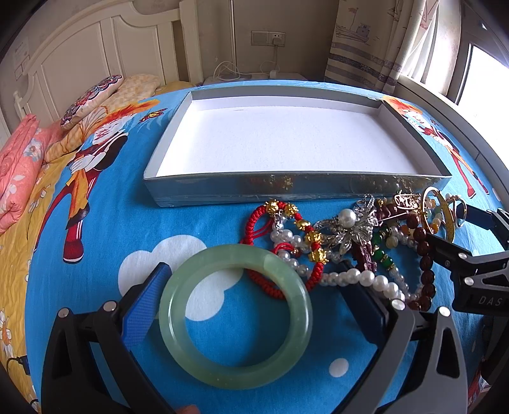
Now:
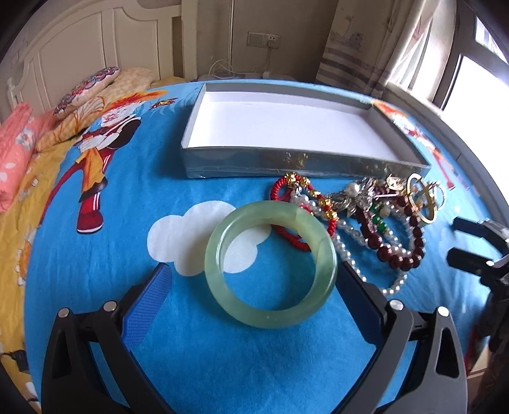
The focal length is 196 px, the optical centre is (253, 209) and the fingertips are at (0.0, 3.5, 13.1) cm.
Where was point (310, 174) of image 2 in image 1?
[300, 198]
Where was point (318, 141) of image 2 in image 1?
[318, 152]
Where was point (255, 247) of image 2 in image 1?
[222, 294]
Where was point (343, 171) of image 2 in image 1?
[343, 190]
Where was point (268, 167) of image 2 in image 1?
[245, 194]
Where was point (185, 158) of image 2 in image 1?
[150, 188]
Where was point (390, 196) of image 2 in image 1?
[400, 215]
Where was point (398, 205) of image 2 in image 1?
[409, 228]
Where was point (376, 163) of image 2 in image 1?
[386, 178]
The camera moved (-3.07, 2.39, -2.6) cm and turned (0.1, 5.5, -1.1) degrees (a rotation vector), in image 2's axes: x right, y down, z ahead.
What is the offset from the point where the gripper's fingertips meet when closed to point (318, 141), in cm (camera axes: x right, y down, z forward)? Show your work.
In image 1: (318, 152)
Lens distortion: too large to triangulate
Depth by eye ≈ 21.1 cm
Right of the camera ≈ 7.6 cm
Down from the camera ≈ -7.9 cm
Offset = (right, down, depth) - fingertips = (7.6, -7.9, 21.1) - (0.0, 3.5, 13.1) = (7.6, -11.4, 8.0) cm
Between the fingers? no
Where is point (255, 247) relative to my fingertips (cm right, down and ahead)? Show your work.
In image 1: (222, 294)
Lens distortion: small
Corrected for the turn = (222, 294) rotated by (-0.1, -5.5, 1.1) degrees = (201, 295)
Shift in x = 201 - 255 = -54 px
Pixels from centre = 201 - 253 = -52 px
Depth = (focal length * move right - pixels from centre * move ahead) / shift = (196 * (-3.07) - (-52) * (-2.6)) / (-54) = (-601.72 - 135.2) / (-54) = -736.92 / (-54) = 13.6 cm
Right of the camera = (x - centre x) * depth / focal length = (255 - 253) * 13.6 / 196 = 0.1 cm
Down from the camera = (y - centre y) * depth / focal length = (247 - 209) * 13.6 / 196 = 2.6 cm
Offset = (right, down, depth) - fingertips = (0.1, 2.6, 13.6) - (0.0, 3.5, 13.1) = (0.1, -0.9, 0.5) cm
Between the fingers? maybe
